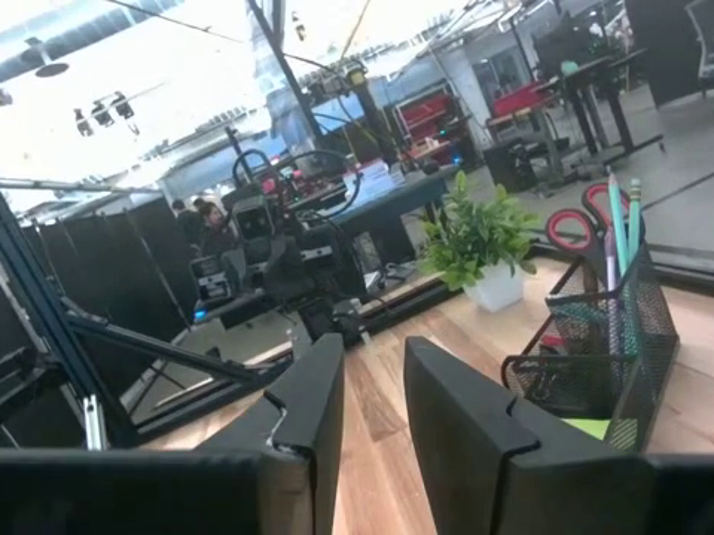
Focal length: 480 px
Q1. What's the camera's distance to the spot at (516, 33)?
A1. Roughly 13.4 feet

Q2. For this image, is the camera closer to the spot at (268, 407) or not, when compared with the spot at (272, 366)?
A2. Yes

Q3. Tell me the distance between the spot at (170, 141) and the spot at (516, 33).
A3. Roughly 9.7 feet

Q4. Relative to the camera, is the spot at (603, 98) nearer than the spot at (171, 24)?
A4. No

